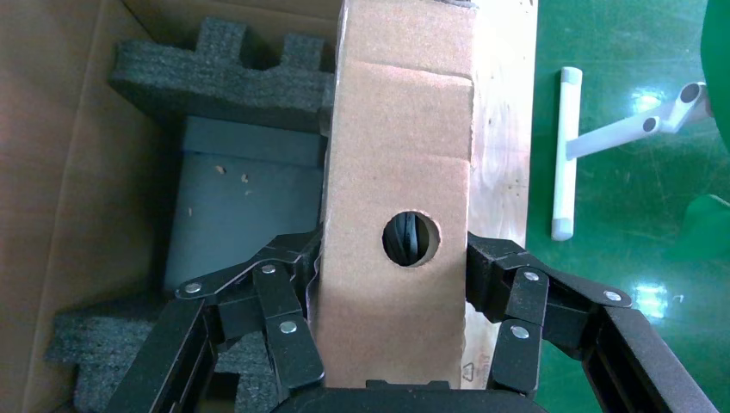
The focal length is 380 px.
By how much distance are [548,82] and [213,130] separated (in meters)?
1.104

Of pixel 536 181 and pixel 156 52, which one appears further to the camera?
pixel 536 181

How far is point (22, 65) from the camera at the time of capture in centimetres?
25.7

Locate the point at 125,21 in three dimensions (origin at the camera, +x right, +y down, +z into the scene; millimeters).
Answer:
(-234, -182, 358)

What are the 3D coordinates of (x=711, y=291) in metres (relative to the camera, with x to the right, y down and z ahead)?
(1.168, 0.274, 1.263)

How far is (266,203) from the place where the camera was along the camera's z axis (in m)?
0.441

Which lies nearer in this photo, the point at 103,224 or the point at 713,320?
the point at 103,224

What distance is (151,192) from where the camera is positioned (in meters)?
0.433

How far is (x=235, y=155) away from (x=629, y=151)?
1.286 m

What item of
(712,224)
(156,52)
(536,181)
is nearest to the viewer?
(156,52)

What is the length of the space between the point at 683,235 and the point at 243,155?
777mm

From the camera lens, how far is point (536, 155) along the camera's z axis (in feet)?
3.832

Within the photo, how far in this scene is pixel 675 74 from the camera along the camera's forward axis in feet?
4.066

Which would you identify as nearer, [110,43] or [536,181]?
[110,43]

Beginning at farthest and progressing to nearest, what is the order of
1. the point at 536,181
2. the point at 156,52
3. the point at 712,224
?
the point at 536,181 → the point at 712,224 → the point at 156,52

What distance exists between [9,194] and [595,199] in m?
1.357

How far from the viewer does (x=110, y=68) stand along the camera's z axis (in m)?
0.346

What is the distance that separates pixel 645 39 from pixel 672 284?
818 millimetres

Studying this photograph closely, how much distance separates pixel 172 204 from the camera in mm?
433

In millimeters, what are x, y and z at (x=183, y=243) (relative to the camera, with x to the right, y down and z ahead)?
(-210, 38, 428)

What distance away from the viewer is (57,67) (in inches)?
11.28

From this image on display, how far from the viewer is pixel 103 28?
33.1cm

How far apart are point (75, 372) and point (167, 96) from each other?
273 mm
